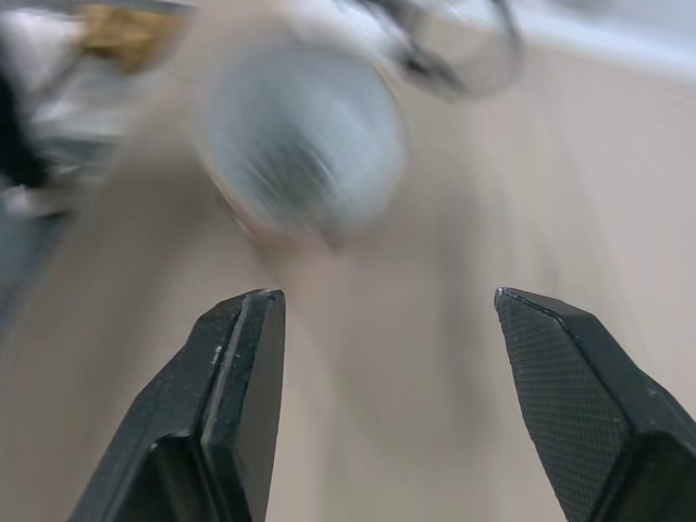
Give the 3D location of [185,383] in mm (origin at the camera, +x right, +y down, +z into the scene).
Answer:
(-24, 17, 62)

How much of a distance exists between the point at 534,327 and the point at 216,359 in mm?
60

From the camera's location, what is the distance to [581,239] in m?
0.319

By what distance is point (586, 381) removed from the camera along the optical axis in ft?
0.217

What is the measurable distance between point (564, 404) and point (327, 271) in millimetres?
194

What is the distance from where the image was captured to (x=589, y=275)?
0.298 m

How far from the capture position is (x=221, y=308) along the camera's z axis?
0.271 feet

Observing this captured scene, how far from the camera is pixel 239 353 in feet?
0.222

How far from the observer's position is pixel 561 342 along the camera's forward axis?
0.073m

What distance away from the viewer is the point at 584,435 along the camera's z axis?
0.067 m

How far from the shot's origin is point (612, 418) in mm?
61

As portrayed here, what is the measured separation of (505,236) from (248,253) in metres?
0.179

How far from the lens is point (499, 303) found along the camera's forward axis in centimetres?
10.4

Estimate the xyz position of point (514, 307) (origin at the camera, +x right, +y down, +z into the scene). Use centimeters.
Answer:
(3.7, 1.0, 9.4)

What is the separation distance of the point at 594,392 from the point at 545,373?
0.57 inches

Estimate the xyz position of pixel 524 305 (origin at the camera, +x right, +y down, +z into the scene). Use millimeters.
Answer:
(37, 9, 89)
